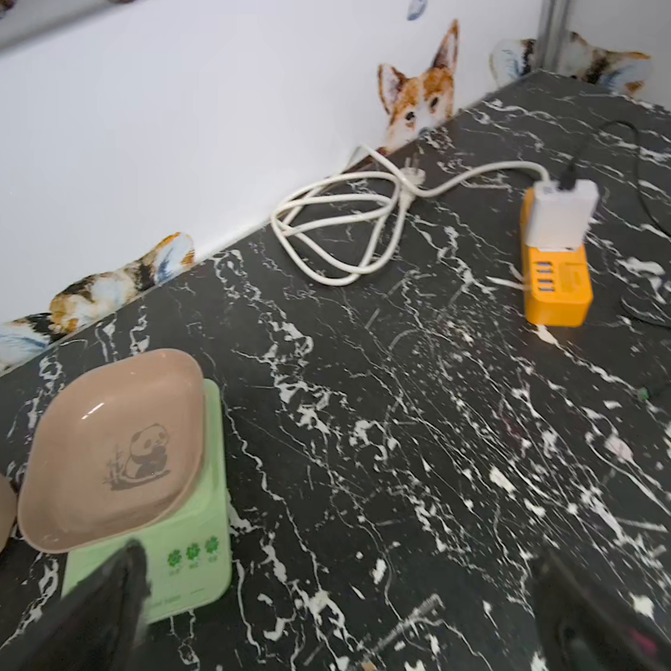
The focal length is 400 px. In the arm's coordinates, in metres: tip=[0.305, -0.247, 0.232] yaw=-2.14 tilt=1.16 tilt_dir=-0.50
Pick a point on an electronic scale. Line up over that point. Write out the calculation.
Electronic scale: at (187, 570)
Going straight down, the gripper lands at: (390, 646)
Gap right in the picture ≈ -0.145 m
Gap up in the picture ≈ 0.044 m
Picture right, in the arm's axes = (cos(yaw), sin(yaw)) = (cos(-2.14), sin(-2.14)) = (-0.539, -0.842)
Picture up, in the arm's axes = (-sin(yaw), cos(yaw)) = (0.842, -0.539)
Move = gap right × picture right + gap up × picture up = -0.145 × (-0.539, -0.842) + 0.044 × (0.842, -0.539) = (0.115, 0.098) m
New position = tip + move = (0.305, -0.247) + (0.115, 0.098) = (0.420, -0.149) m
Distance to move = √(0.115² + 0.098²) = 0.151 m
Lined up to begin with (within 0.02 m)? 0.151 ≥ 0.02, so no
